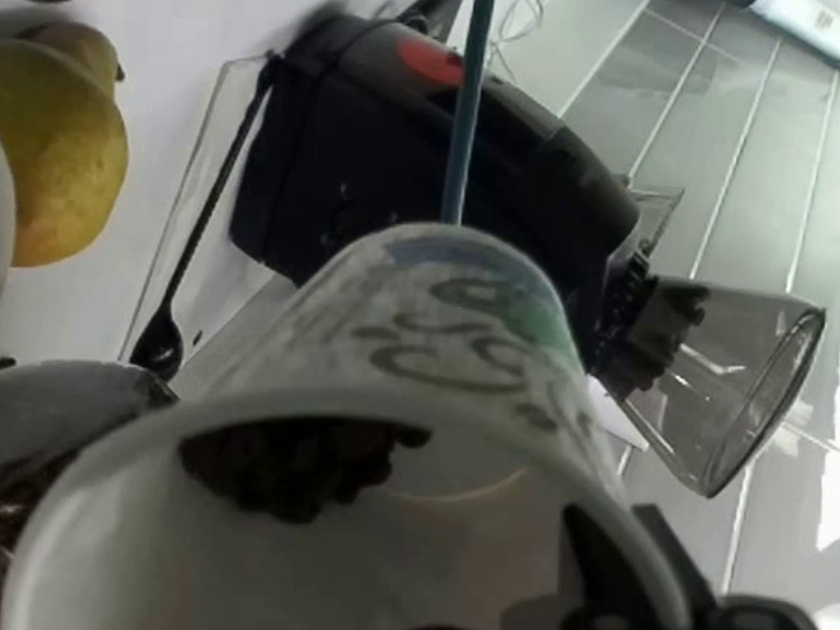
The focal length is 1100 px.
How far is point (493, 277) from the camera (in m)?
0.19
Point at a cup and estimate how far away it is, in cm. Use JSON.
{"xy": [190, 606], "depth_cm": 18.8}
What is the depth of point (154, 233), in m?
0.57
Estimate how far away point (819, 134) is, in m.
1.42
